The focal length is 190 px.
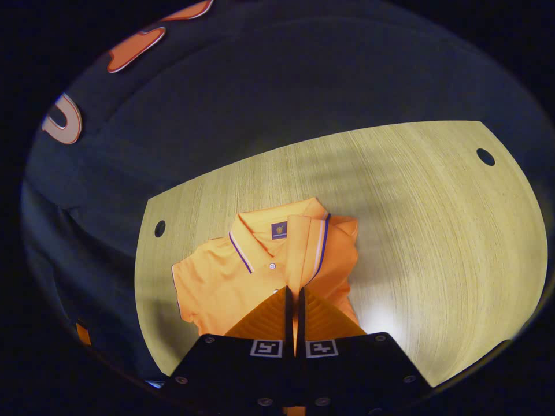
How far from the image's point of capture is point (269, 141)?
36.9cm

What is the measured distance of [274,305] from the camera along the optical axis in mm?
111

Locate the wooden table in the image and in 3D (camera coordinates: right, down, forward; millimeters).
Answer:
[441,231], at (238, 37, 189)

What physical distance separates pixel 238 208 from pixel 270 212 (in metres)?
0.078

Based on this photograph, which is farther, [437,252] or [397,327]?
[437,252]

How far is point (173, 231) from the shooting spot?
40.6 centimetres

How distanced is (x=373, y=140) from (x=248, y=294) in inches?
15.47

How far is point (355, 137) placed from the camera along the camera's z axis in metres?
0.333

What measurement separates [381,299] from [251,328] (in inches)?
7.61

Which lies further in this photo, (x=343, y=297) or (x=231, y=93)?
(x=231, y=93)

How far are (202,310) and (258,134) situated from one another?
400 millimetres

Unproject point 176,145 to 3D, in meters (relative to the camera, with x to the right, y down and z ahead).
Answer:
(-0.217, -0.151, 0.331)

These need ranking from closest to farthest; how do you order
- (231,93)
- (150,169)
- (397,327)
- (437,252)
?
(397,327) → (437,252) → (231,93) → (150,169)

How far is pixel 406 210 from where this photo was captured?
9.05 inches

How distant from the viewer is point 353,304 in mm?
200

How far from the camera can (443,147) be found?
0.239 m

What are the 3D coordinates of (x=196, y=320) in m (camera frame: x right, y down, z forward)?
(-0.163, 0.242, 0.270)

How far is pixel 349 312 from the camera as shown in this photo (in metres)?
0.192
